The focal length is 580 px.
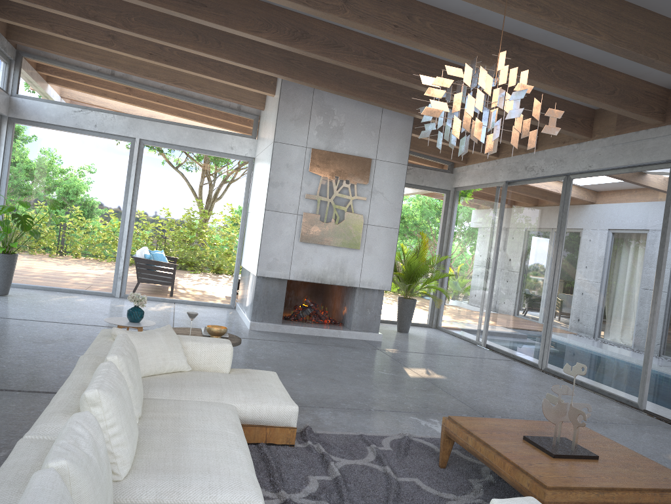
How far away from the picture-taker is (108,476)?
1958mm

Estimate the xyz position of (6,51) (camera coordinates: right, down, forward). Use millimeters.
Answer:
(-4936, -3001, 8712)

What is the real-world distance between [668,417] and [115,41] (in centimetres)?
829

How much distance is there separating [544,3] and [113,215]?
755cm

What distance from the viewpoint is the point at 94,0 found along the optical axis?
274 inches

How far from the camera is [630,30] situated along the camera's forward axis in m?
4.79

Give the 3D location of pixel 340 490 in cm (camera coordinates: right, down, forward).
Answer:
(3, 131, 320)

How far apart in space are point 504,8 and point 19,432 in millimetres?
4494

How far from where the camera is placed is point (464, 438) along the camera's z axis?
351cm

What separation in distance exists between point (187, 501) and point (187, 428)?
706 mm

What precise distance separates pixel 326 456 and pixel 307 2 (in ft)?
12.8

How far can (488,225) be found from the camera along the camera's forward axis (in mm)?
9849

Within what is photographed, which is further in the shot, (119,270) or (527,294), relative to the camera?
(119,270)

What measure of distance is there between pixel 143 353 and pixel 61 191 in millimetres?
6623

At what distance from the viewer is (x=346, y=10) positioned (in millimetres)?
5362

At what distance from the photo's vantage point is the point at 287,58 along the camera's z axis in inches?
299

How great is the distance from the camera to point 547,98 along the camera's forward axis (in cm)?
727

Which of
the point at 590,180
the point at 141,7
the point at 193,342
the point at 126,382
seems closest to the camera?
the point at 126,382

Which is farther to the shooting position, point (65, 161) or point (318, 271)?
point (65, 161)

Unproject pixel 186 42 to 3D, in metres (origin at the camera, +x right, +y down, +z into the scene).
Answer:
(-1.86, -2.60, 7.25)

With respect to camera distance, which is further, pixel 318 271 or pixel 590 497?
pixel 318 271

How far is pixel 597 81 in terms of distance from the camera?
6.09 m

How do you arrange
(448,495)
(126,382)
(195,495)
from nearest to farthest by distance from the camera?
1. (195,495)
2. (126,382)
3. (448,495)
